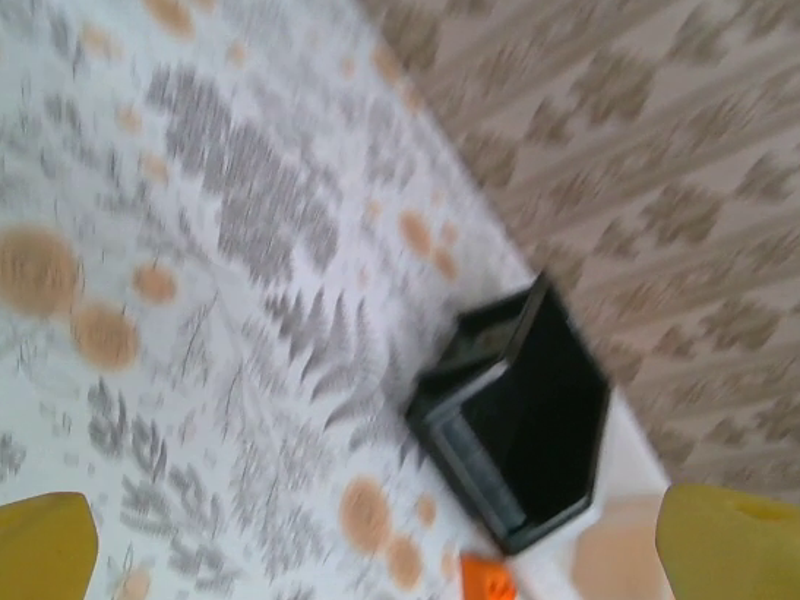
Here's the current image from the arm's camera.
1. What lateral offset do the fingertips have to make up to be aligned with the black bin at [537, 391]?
The off-center distance of the black bin at [537, 391] from the gripper centerline is 148 millimeters right.
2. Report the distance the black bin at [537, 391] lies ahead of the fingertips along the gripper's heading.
The approach depth from the fingertips to the black bin at [537, 391] is about 348 millimeters.
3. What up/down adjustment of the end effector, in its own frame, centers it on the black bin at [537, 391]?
The up/down offset of the black bin at [537, 391] from the tool axis, in the gripper frame, is 214 millimeters down.
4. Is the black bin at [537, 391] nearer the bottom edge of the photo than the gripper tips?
No.
